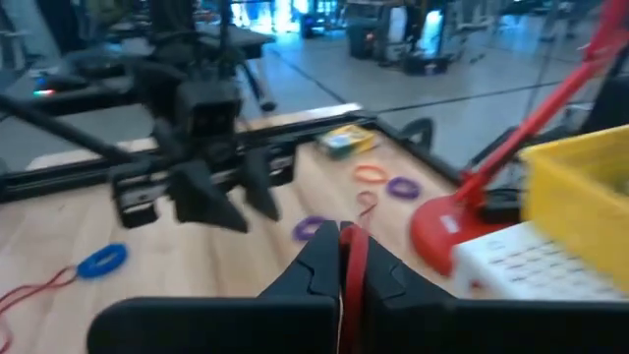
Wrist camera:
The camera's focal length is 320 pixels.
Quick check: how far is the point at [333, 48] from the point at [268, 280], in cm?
544.8 cm
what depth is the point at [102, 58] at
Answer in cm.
103.7 cm
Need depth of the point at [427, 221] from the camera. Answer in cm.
41.2 cm
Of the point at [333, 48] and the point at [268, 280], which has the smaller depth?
the point at [268, 280]
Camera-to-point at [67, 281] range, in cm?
38.4 cm
